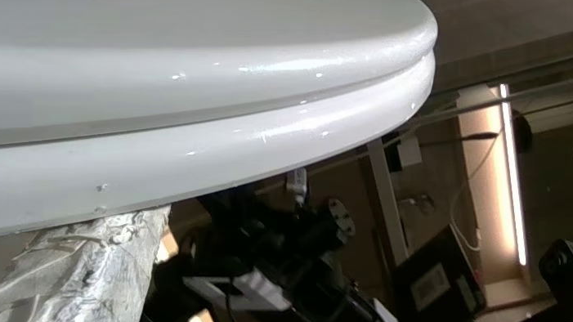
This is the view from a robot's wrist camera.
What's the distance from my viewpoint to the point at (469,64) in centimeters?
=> 118.3 cm
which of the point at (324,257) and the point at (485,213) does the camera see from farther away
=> the point at (485,213)
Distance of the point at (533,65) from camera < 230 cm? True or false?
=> true
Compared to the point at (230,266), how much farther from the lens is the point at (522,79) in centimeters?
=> 50.9 cm
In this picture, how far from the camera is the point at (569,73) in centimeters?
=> 116.2 cm
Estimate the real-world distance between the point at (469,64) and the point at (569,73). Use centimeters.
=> 22.8 cm
